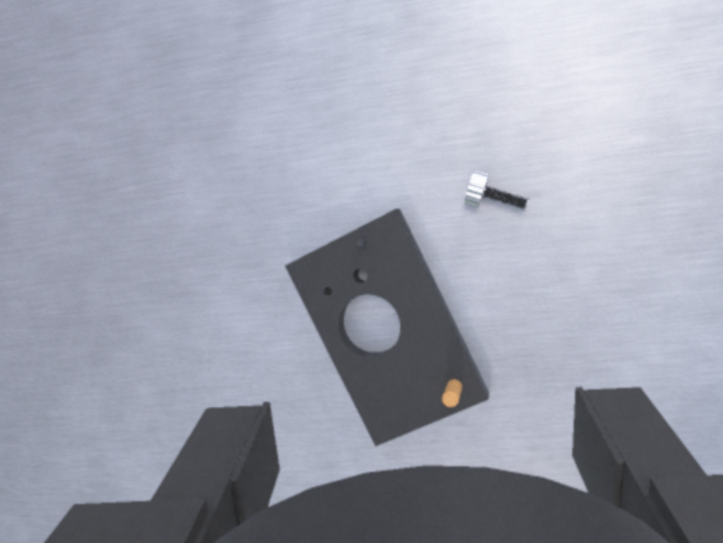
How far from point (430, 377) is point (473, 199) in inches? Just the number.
5.1
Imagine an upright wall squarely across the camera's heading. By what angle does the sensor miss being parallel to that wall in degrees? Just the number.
74
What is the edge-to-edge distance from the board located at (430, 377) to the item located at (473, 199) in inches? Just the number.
1.7
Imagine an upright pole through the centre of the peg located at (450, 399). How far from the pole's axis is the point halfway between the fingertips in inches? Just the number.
3.2
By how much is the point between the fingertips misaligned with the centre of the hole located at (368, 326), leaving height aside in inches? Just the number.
3.5
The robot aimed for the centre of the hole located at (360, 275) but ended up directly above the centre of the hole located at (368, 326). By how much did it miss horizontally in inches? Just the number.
1.5
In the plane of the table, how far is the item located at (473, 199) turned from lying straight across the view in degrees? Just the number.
17
